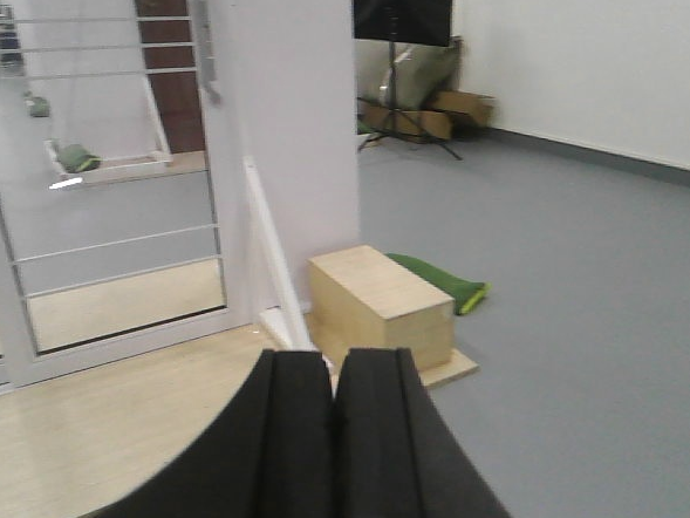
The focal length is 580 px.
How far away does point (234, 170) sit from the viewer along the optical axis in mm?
1674

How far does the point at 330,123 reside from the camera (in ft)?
5.826

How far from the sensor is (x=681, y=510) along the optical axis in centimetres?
125.6

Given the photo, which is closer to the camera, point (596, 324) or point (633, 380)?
point (633, 380)

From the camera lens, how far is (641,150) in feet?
11.018

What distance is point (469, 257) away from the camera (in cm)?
239.3

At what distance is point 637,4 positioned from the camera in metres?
3.152

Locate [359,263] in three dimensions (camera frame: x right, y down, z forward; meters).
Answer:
(0.044, 0.012, 1.834)

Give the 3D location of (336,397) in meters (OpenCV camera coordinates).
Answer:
(-0.002, 0.027, 0.113)

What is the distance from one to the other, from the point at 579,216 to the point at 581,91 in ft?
3.722

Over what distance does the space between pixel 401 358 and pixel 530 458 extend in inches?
54.60

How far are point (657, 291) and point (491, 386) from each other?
0.931 meters

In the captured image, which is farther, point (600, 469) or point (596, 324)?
point (596, 324)

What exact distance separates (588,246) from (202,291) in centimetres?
163.9

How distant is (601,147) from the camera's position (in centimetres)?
354.3

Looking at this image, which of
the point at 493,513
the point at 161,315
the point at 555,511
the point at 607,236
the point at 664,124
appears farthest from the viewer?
the point at 664,124

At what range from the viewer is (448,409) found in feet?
5.004

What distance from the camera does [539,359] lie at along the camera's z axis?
1.739 metres

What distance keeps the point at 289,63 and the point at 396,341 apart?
84.2 cm

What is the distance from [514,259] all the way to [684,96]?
5.217 feet

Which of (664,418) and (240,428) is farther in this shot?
(664,418)

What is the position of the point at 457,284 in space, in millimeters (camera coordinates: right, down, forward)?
(394, 88, 2039)

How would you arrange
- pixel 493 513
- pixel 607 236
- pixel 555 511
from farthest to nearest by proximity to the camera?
1. pixel 607 236
2. pixel 555 511
3. pixel 493 513
